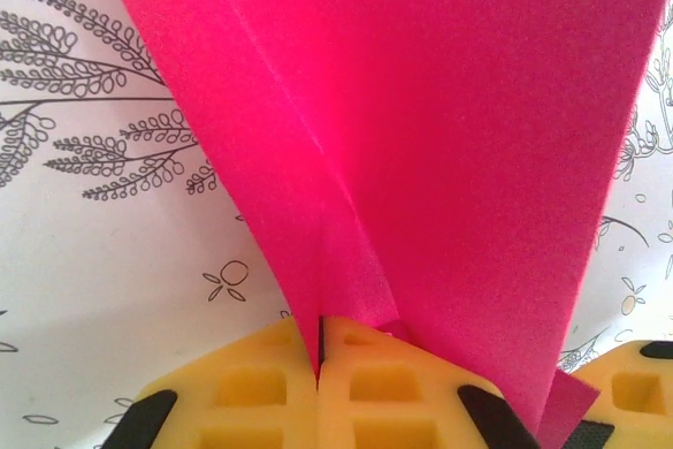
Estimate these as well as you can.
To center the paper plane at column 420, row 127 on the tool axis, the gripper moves 1.9 cm right and 4.4 cm up.
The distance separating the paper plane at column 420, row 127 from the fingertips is 4.8 cm.
